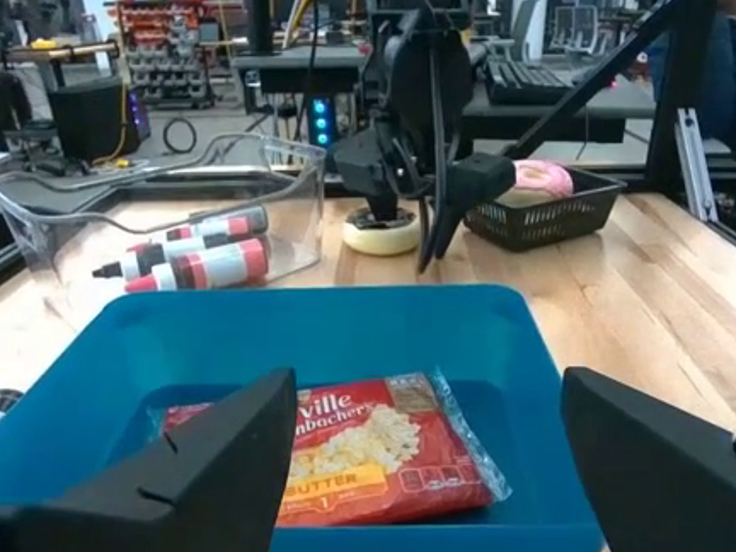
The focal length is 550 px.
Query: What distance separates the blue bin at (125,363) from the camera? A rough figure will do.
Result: It's 14 in away.
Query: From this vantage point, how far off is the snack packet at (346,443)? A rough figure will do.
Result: It's about 11 in away.
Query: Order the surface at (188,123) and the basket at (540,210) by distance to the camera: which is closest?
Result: It's the basket at (540,210).
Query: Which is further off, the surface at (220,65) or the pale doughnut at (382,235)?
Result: The surface at (220,65), I'd say.
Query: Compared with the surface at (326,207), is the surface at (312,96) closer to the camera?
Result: Nope
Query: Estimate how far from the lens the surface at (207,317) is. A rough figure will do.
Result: I'd estimate 14 in.
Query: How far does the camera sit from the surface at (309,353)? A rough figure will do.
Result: About 14 in from the camera.
